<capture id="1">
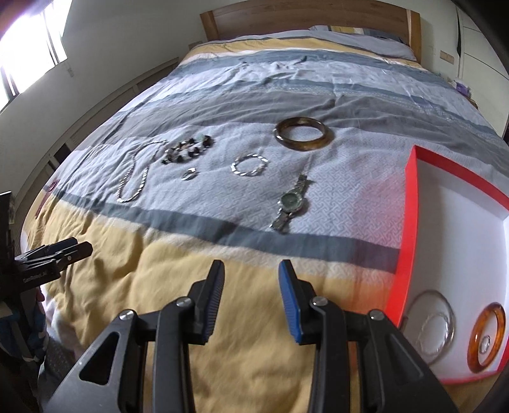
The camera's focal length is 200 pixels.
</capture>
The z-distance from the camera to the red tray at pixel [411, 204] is 4.8 inches.
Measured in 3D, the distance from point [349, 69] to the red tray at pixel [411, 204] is 24.2 inches.
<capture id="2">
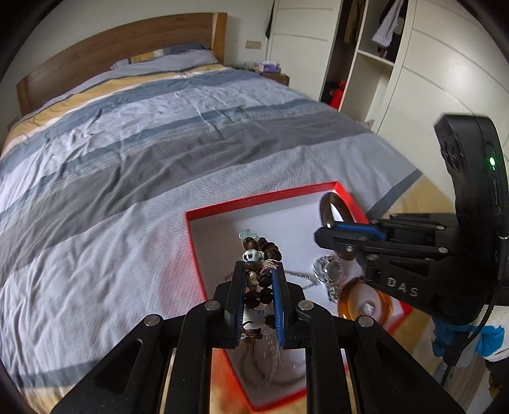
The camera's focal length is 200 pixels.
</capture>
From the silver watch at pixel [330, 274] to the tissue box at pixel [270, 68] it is 71.6 inches.
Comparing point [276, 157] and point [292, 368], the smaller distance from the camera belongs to point [292, 368].
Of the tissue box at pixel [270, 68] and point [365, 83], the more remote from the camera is the tissue box at pixel [270, 68].
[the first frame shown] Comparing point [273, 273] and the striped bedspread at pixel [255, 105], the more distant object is the striped bedspread at pixel [255, 105].
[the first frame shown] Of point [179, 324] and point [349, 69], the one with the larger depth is point [349, 69].
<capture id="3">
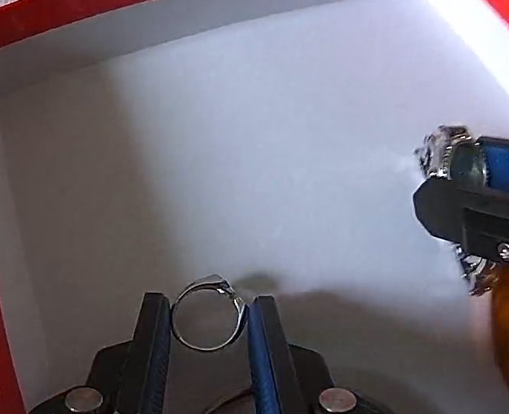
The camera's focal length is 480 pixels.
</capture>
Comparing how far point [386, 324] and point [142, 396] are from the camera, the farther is point [386, 324].
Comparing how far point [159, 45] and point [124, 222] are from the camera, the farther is point [159, 45].
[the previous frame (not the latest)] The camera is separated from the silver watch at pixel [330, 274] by 8.1 inches.
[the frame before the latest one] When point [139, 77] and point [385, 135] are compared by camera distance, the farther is point [385, 135].
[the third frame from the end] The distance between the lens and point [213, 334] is 4.8 inches.
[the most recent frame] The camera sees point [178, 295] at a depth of 5.0 inches.
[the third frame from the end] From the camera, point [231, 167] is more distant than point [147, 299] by 3.3 inches.
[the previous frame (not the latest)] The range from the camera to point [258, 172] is 11.8 inches.
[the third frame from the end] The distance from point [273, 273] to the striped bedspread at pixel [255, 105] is 12.2 inches.
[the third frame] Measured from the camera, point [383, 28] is 7.4 inches away.
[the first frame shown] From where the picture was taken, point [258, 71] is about 19.9 inches away.
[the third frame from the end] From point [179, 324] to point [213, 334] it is 3.0 inches.
